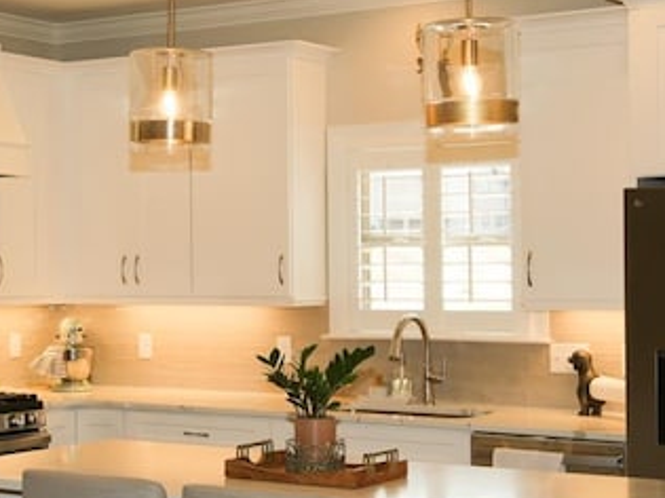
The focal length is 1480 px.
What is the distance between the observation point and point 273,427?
6138mm

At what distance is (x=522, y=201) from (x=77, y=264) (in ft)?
7.28

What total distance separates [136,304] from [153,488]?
3420 mm

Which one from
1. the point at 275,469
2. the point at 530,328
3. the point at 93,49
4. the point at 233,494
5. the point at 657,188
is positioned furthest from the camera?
the point at 93,49

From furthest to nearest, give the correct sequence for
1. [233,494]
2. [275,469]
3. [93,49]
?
1. [93,49]
2. [275,469]
3. [233,494]

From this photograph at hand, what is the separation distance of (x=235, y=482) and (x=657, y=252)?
1857 mm

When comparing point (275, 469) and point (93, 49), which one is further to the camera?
point (93, 49)

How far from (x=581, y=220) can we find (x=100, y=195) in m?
2.33

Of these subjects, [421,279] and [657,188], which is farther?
[421,279]

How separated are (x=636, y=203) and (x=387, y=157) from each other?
1.56m

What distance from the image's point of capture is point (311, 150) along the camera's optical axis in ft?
21.4

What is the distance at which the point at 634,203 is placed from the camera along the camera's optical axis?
5161 mm

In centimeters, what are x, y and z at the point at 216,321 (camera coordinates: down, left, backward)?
(34, 55, -698)

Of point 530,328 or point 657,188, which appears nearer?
point 657,188

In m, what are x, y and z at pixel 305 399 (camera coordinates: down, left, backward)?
(0.41, 0.08, -4.04)

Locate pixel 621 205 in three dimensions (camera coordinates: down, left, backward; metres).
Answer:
(-0.16, -1.08, -5.67)

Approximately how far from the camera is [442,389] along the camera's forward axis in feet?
20.9

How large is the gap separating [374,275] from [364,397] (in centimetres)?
55

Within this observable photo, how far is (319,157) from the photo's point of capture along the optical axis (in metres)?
6.60

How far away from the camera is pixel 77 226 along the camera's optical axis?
693 cm

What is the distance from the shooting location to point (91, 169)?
6891mm

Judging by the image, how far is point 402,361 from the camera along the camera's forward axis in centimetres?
633

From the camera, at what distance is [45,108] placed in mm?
6834
